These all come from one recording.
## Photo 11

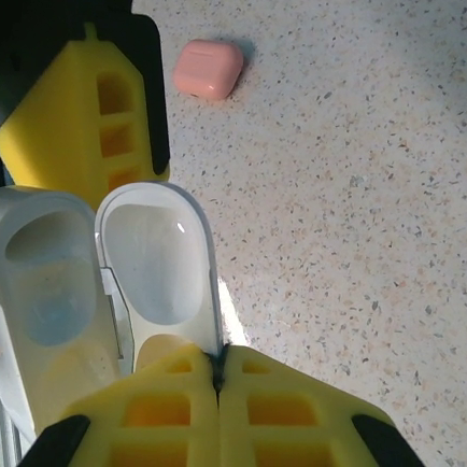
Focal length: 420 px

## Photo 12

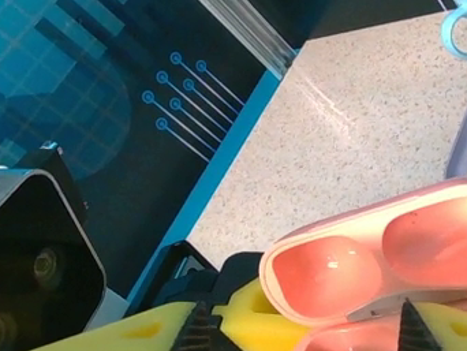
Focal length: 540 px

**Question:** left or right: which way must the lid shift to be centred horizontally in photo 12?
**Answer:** Left

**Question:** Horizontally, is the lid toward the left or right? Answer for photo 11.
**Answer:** Left

